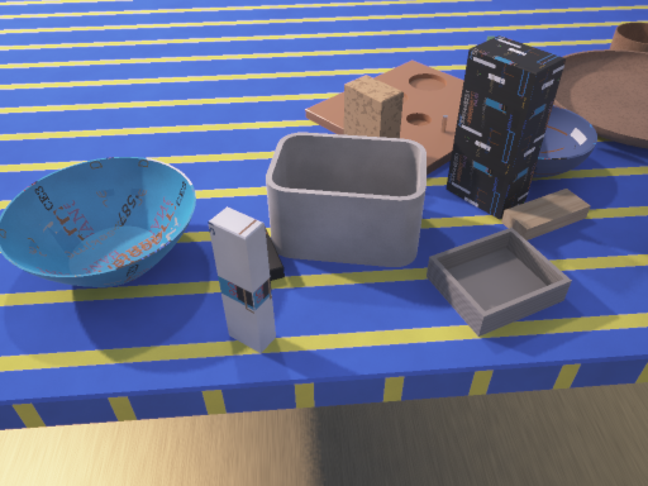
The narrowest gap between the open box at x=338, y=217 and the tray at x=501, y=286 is 17 mm.
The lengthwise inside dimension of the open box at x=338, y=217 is 102 mm.
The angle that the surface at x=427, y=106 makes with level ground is 1 degree.
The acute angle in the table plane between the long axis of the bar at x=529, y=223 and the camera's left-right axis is 26 degrees.
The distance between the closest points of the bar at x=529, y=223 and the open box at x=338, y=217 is 65 mm.
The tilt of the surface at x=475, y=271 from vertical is 90 degrees.
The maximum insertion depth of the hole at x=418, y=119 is 7 mm.
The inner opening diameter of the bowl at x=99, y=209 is 129 mm.
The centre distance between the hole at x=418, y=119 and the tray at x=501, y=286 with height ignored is 219 mm.
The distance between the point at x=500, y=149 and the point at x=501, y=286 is 103 mm.
